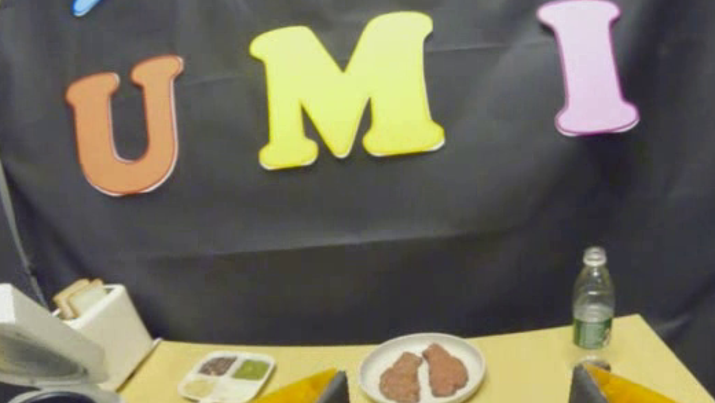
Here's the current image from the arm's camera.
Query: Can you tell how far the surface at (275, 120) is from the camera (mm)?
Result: Approx. 854 mm.
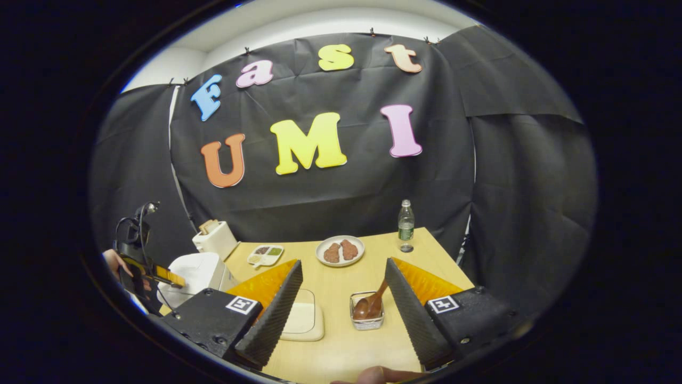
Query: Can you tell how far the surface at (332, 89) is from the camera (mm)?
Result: Approx. 746 mm.
